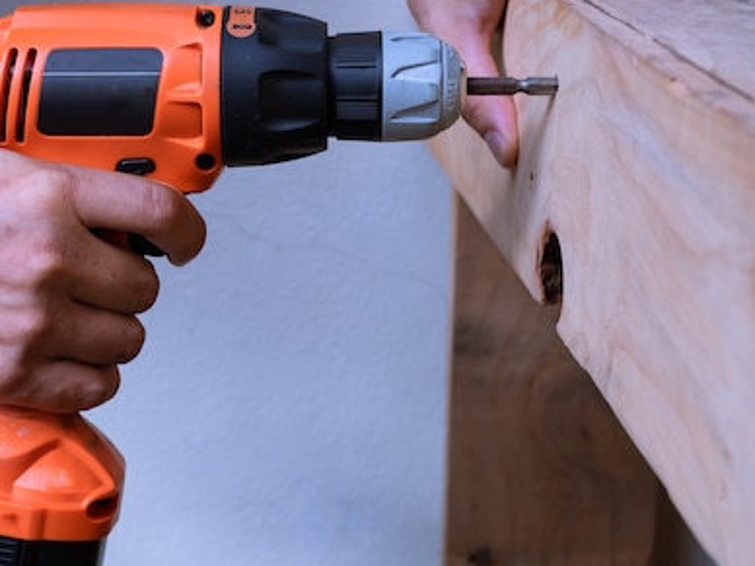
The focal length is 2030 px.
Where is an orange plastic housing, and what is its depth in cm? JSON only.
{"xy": [16, 65], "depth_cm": 76.7}
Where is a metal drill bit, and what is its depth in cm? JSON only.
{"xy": [512, 86], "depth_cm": 71.4}
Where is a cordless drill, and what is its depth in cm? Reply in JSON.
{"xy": [150, 127], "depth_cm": 76.1}
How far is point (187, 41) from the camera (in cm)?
75.1
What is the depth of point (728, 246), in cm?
55.1
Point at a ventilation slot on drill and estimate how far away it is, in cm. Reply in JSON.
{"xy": [24, 98], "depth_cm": 76.9}
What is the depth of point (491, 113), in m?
0.763
